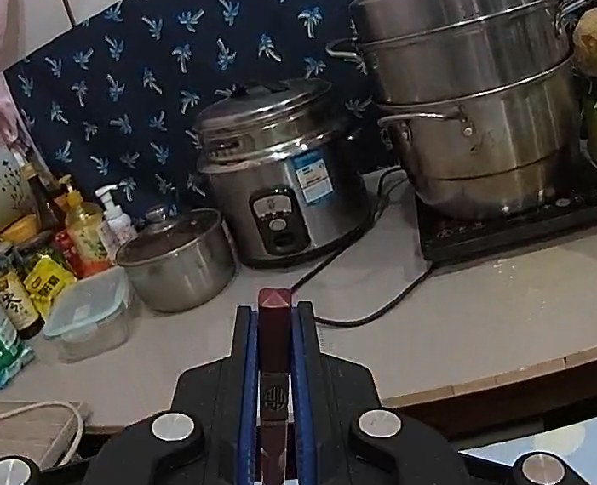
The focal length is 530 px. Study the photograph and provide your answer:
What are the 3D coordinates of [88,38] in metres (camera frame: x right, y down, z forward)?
(-0.442, -0.423, 0.988)

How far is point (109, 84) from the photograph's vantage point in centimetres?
103.6

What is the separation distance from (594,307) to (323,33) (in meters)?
0.67

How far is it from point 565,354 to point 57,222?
93.8cm

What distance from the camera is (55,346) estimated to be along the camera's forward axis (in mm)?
836

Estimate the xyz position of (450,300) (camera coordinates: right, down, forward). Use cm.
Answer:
(18.2, 7.2, 61.6)

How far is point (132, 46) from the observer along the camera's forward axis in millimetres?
985

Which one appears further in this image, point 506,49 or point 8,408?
point 8,408

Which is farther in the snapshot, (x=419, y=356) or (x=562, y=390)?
(x=562, y=390)

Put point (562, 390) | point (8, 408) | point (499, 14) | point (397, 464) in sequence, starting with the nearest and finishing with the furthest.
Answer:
point (397, 464) < point (499, 14) < point (562, 390) < point (8, 408)

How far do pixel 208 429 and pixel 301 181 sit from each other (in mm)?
691

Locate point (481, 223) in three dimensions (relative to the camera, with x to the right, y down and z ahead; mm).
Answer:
(238, -22, 659)

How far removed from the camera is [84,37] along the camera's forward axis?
3.237ft

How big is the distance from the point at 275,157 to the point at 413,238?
0.24 meters

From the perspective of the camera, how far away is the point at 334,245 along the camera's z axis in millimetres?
819

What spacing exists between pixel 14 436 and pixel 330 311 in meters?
0.45

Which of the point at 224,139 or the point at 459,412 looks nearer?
the point at 459,412

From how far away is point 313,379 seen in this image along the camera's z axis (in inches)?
3.71

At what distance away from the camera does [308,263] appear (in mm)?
827

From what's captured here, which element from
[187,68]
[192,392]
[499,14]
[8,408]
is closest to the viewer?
[192,392]

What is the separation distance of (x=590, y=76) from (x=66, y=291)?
934 millimetres

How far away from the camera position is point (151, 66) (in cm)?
100.2

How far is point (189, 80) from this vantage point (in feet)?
3.29
